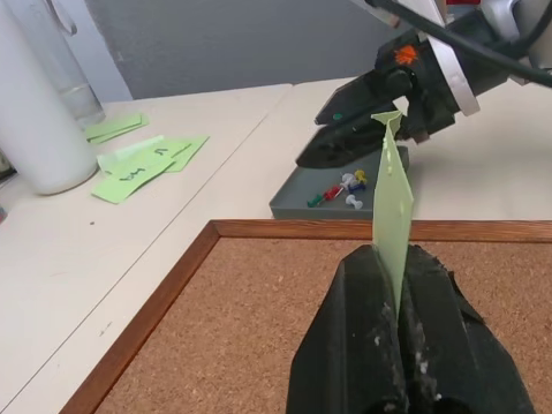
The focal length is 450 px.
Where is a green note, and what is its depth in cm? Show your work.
Location: (133, 173)
Endpoints: (99, 197), (160, 154)
Size in the image = sqrt((160 - 99)**2 + (197 - 154)**2) = 75 px
Actual size ~ 8.1 cm
Depth = focal length * actual size / size in the image = 450 * 8.1 / 75 = 48.6 cm
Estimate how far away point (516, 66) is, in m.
0.234
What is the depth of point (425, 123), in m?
0.286
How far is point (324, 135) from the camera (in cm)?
29.5
